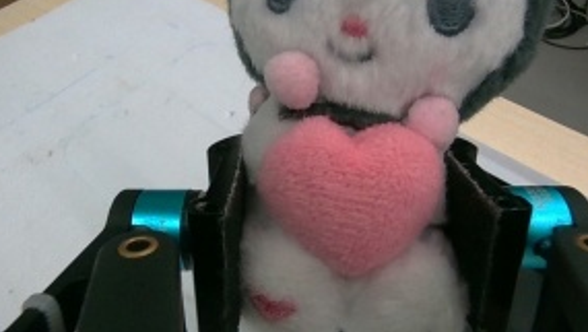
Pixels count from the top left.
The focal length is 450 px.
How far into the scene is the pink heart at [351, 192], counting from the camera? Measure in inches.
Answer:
Its depth is about 2.3 inches.
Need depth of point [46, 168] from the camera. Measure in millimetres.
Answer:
339 millimetres or so.
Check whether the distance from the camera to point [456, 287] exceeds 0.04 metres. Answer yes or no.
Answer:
Yes
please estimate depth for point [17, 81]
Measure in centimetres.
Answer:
I'd say 40.7 centimetres.
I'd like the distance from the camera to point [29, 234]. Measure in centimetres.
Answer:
I'd estimate 30.4 centimetres.
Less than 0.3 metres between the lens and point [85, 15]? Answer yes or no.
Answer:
No
